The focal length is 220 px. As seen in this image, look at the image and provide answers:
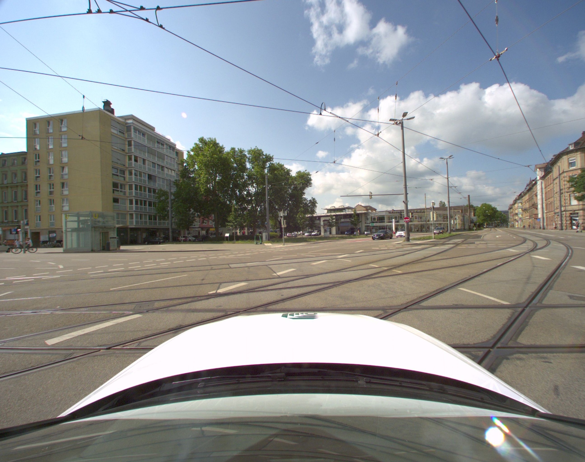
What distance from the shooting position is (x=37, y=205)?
39035mm

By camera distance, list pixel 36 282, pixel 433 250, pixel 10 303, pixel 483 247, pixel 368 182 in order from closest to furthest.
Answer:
1. pixel 10 303
2. pixel 36 282
3. pixel 433 250
4. pixel 483 247
5. pixel 368 182

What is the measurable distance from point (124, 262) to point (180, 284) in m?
8.67

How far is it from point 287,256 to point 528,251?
45.3ft

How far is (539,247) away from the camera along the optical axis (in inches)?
553

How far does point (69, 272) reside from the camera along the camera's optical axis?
10185 mm

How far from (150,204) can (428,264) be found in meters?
50.3

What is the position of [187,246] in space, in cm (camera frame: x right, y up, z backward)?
(-1438, -223, -2892)

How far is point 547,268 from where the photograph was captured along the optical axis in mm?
7461

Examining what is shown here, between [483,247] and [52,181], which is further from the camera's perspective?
[52,181]

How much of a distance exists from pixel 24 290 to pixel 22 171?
54.0 metres

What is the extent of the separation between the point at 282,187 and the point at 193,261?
34.9m

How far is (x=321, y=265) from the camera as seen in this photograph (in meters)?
9.51

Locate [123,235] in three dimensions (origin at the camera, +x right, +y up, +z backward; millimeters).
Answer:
(-31546, -1036, -39919)

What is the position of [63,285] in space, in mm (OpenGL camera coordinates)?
(-7668, -1824, -7211)

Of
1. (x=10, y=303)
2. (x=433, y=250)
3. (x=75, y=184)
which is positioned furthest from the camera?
(x=75, y=184)

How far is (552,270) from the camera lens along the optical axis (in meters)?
7.08

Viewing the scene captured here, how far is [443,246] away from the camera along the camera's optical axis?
57.5 feet

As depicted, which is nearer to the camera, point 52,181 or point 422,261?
point 422,261

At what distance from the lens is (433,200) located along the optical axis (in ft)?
90.8

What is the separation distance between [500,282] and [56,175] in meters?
57.9

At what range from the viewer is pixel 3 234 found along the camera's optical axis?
40202 mm
